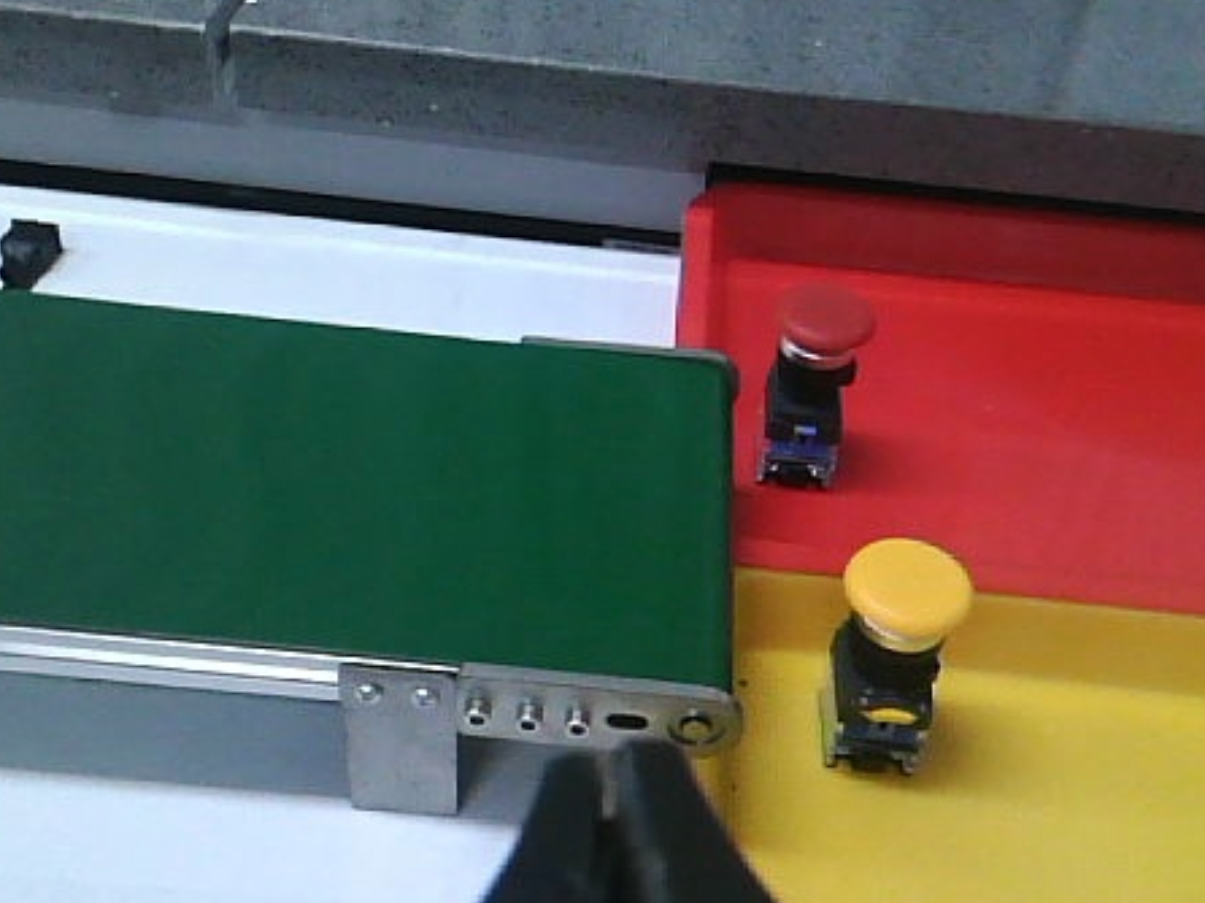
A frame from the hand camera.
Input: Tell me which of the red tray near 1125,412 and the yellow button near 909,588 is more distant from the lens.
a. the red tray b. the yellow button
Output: a.
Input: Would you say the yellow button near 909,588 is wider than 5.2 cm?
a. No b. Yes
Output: a.
